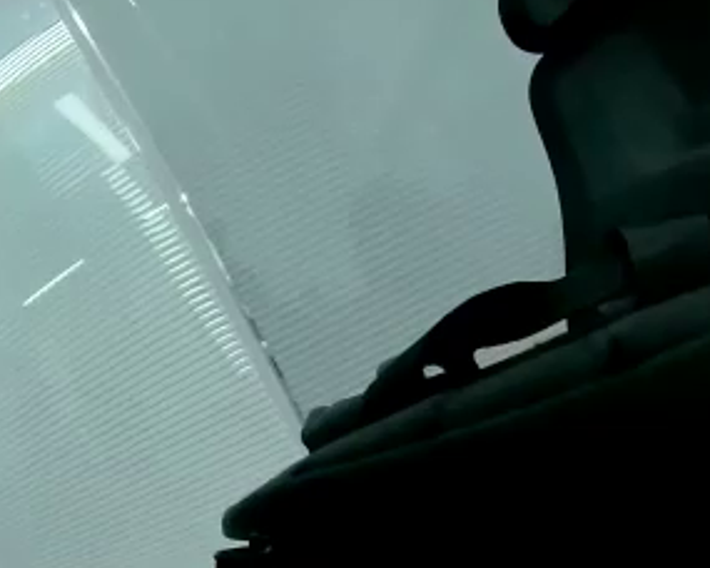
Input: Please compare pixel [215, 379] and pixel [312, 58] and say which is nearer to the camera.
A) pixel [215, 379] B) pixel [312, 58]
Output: A
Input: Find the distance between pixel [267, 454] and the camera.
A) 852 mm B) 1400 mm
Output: A
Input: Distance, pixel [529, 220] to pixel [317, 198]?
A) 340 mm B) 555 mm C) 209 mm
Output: B
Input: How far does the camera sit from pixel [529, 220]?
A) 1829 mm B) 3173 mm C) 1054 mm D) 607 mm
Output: C
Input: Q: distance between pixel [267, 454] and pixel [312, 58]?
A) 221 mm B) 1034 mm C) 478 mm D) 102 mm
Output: B
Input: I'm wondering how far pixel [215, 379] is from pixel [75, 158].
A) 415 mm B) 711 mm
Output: B
